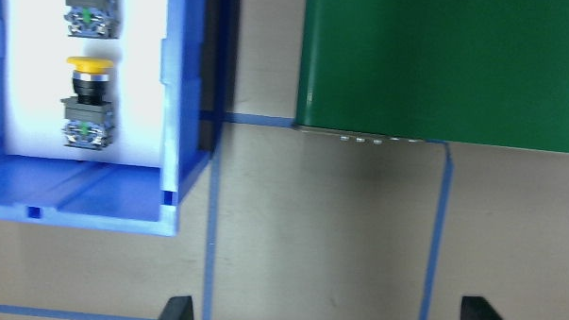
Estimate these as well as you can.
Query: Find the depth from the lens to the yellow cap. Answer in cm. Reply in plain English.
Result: The camera is 37.2 centimetres from the yellow cap.
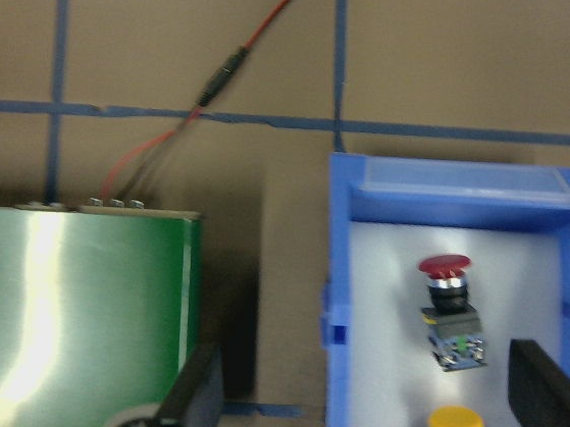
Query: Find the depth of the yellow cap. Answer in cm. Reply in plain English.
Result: The camera is 35.6 centimetres from the yellow cap.
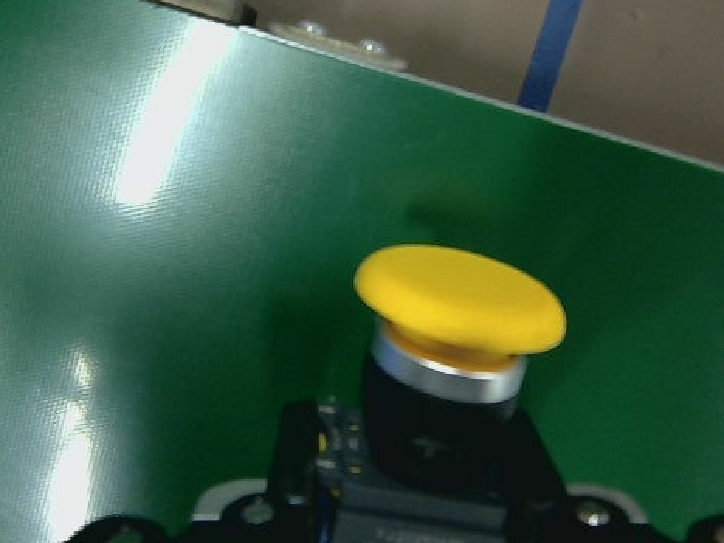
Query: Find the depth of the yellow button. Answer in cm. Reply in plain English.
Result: The camera is 14.0 centimetres from the yellow button.
